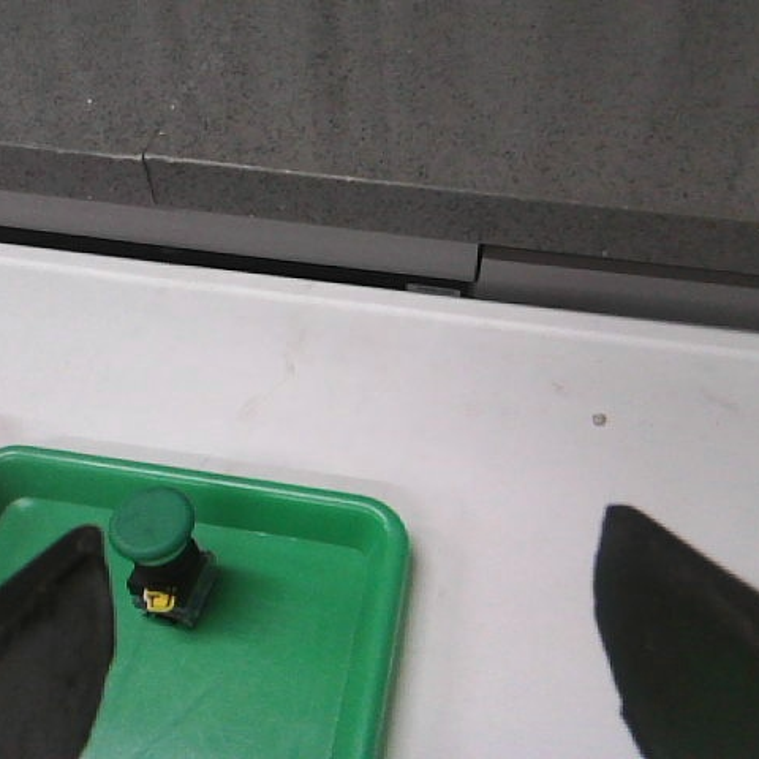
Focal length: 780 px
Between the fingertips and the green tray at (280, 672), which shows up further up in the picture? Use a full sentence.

The fingertips are further up in the picture.

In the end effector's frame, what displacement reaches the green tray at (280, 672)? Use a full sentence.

The gripper-frame move from the fingertips to the green tray at (280, 672) is 36 millimeters left, 207 millimeters down and 208 millimeters forward.

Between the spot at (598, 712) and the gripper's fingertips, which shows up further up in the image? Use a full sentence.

The gripper's fingertips are further up in the image.

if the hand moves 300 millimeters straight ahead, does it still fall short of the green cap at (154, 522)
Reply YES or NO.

NO

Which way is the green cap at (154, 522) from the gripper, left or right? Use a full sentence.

Horizontally, the green cap at (154, 522) is offset from the gripper to the left.

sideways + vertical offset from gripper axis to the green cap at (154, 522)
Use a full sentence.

To line the gripper up with the green cap at (154, 522) in its own frame, it should move 91 millimeters left and 121 millimeters down.

